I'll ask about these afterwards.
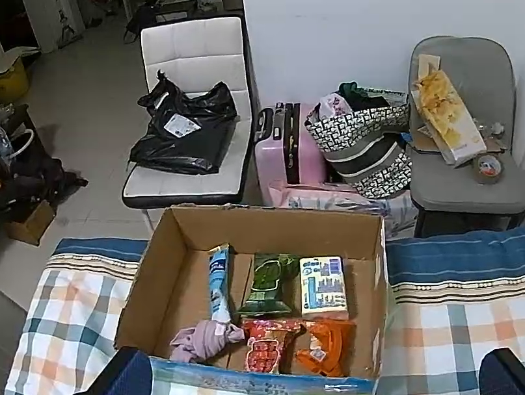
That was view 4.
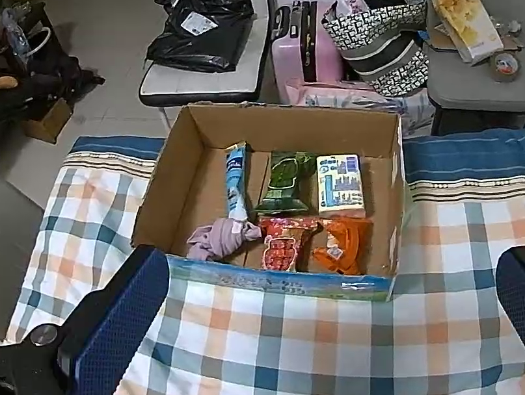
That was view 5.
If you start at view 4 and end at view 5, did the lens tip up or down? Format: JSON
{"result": "down"}
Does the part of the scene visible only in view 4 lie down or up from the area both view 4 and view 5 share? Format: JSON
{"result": "up"}
